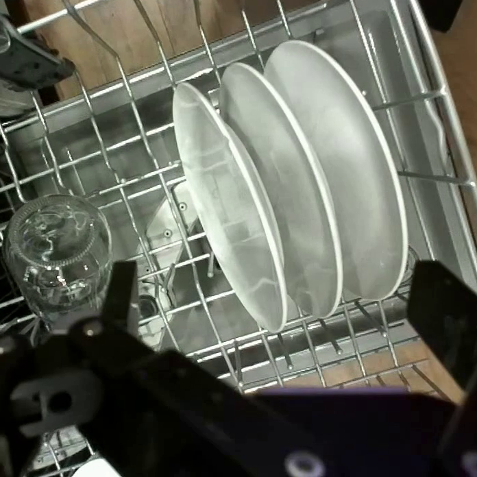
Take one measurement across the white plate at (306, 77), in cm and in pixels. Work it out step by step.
Actual span ≈ 17.1 cm
Edges: (300, 41), (394, 290)
Apparent span = √((394 − 300)² + (290 − 41)²) = 266 px
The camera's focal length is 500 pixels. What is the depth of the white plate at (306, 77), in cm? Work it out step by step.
Depth = focal length × actual span ÷ apparent span = 500 × 17.1 ÷ 266 = 32.1 cm
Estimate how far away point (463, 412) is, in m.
0.08
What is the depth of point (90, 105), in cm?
47.2
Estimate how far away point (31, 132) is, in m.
0.49
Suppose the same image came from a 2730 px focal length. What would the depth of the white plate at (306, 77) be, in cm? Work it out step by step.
Depth = focal length × actual span ÷ apparent span = 2730 × 17.1 ÷ 266 = 175.5 cm
